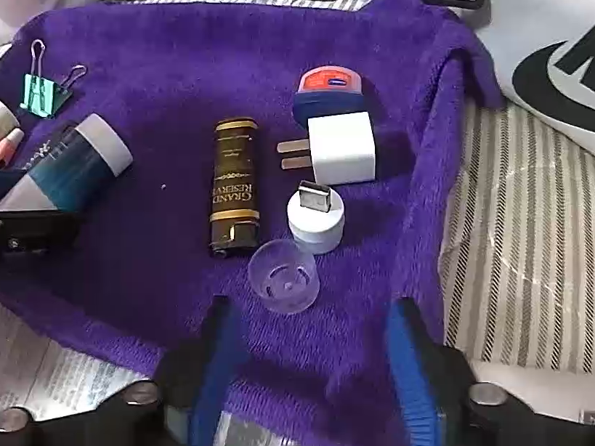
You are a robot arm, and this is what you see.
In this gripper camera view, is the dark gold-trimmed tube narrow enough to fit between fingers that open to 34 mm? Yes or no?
yes
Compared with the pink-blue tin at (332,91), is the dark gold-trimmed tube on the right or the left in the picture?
left
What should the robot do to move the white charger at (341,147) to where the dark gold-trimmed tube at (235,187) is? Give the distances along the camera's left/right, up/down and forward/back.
left by 49 mm; down by 17 mm; forward by 13 mm
